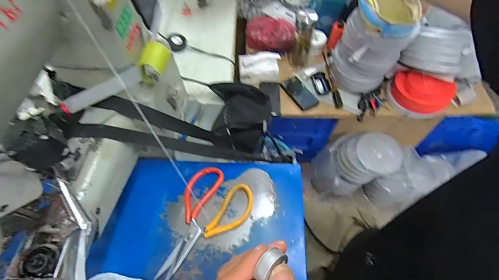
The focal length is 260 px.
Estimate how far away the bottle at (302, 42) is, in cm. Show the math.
Edges: (308, 8), (298, 67)
True size ≈ 22.8 cm
Size in pixels = √((308 − 298)² + (67 − 8)²) = 60 px
Distance = focal length × true size / size in pixels = 260 × 22.8 / 60 = 98.8 cm
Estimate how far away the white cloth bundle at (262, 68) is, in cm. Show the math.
Edges: (239, 68), (278, 68)
True size ≈ 14.7 cm
Size in pixels = 278 − 239 = 39 px
Distance = focal length × true size / size in pixels = 260 × 14.7 / 39 = 98.0 cm
